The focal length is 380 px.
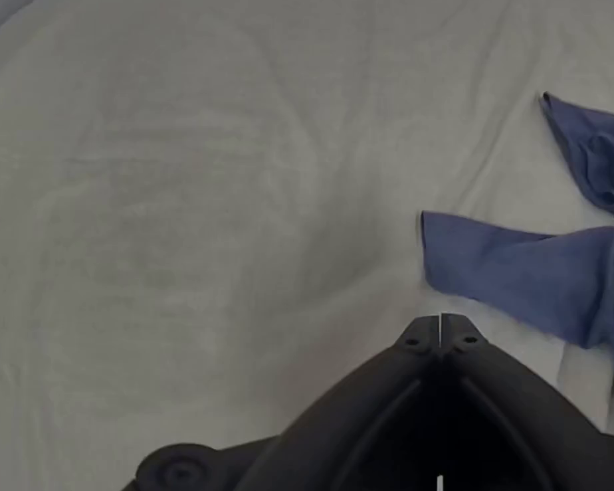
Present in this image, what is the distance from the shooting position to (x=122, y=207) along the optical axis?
31.2 centimetres

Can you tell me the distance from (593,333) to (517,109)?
0.794 ft

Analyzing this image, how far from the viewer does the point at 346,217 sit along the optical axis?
0.283 metres

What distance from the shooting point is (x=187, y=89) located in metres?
0.383

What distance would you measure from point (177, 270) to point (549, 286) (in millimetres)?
264

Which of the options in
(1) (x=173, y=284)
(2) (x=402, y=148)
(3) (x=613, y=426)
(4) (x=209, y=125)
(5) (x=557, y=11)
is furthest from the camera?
(5) (x=557, y=11)

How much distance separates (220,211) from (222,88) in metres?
0.156

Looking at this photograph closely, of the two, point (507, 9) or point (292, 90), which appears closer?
point (292, 90)

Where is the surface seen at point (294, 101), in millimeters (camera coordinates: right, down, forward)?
(-17, -137, 354)

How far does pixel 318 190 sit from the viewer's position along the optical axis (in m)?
0.298

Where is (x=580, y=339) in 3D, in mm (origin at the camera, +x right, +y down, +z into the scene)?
(172, 73, 202)

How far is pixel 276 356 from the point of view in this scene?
0.786 ft

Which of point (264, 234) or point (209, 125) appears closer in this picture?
point (264, 234)

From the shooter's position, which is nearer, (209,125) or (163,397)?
(163,397)

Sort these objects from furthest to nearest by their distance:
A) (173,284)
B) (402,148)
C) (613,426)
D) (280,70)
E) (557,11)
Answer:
(557,11) → (280,70) → (402,148) → (173,284) → (613,426)

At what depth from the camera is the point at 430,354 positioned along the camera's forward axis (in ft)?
0.291

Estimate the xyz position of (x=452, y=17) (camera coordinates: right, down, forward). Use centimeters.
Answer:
(18.9, -31.7, 43.0)

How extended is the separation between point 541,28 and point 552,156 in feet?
0.941

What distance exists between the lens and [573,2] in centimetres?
46.4

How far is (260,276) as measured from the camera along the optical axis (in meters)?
0.268

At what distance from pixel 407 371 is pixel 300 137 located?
275 millimetres

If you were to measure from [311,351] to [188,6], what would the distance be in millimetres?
527

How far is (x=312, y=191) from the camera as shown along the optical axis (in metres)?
0.298
